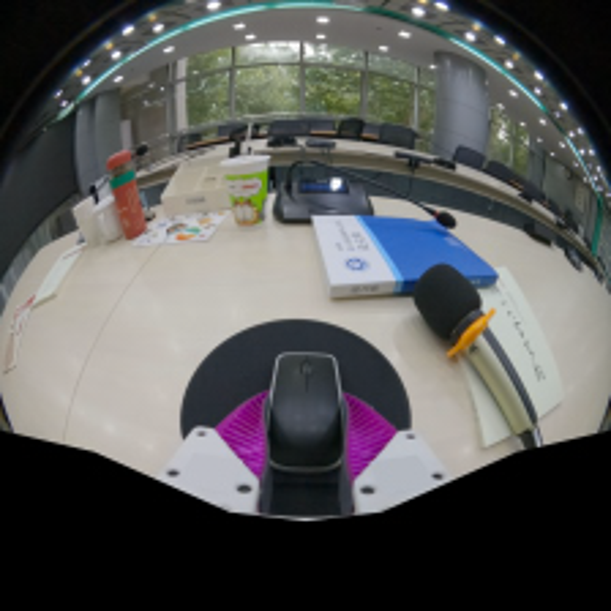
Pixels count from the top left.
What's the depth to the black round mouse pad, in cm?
22.2
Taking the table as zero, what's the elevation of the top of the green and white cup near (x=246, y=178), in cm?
13.3
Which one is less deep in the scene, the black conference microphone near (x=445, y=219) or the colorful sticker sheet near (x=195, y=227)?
black conference microphone
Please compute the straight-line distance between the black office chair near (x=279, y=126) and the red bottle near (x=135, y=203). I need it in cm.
260.6
